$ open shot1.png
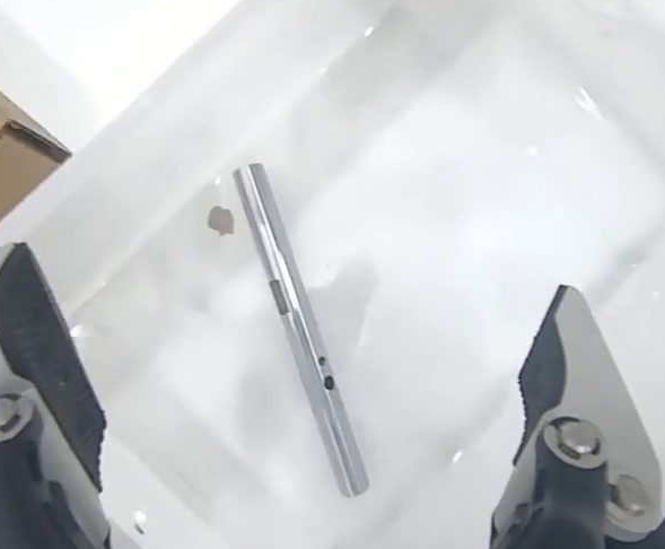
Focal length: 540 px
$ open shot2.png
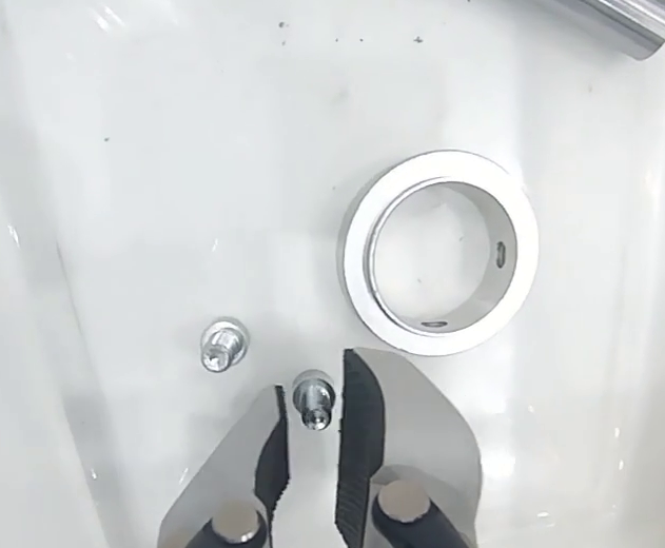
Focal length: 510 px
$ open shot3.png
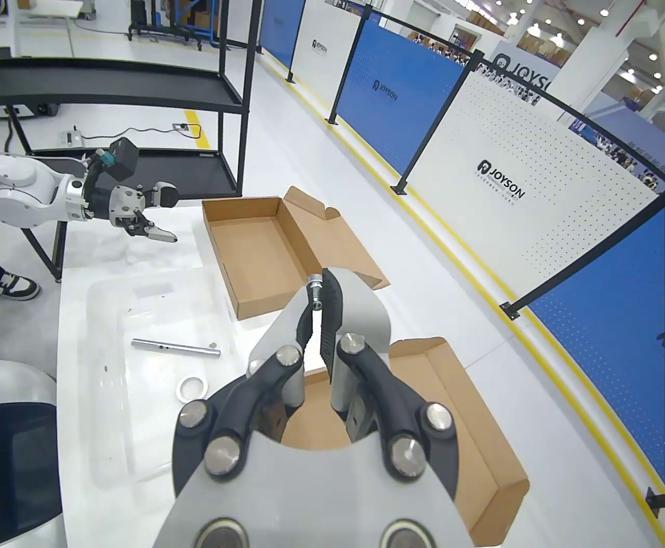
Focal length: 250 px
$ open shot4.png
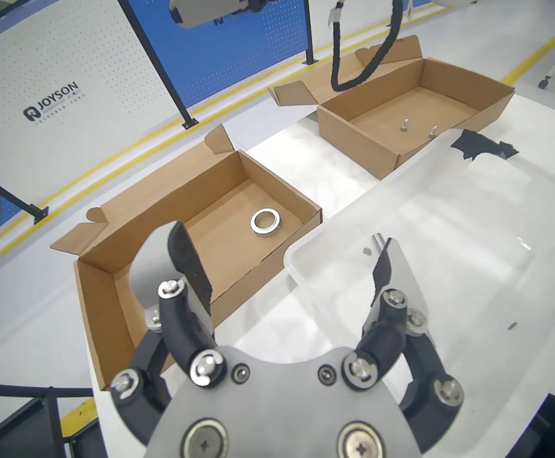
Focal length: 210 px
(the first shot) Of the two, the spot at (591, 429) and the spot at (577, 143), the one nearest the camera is the spot at (591, 429).
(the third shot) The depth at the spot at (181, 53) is 2.910 meters.
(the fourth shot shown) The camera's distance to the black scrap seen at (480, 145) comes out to 0.247 meters.
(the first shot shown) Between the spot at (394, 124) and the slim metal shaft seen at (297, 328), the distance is 0.104 meters.
